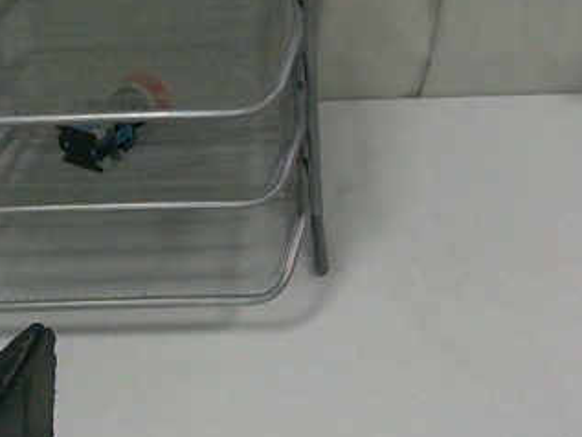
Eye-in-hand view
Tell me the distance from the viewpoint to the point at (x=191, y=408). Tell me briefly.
The point at (x=191, y=408) sits 424 mm from the camera.
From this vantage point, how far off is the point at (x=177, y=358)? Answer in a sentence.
The point at (x=177, y=358) lies at roughly 454 mm from the camera.
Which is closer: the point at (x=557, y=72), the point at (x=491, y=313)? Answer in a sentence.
Looking at the point at (x=557, y=72) and the point at (x=491, y=313), what sits nearer the lens is the point at (x=491, y=313).
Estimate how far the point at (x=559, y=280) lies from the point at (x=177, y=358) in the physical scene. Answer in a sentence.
Taking depth into account, the point at (x=177, y=358) and the point at (x=559, y=280) are 263 mm apart.
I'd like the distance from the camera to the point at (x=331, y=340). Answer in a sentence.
Seen from the camera, the point at (x=331, y=340) lies at a depth of 466 mm.
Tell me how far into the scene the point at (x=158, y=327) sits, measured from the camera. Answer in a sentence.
From where the picture was taken, the point at (x=158, y=327) is about 476 mm away.
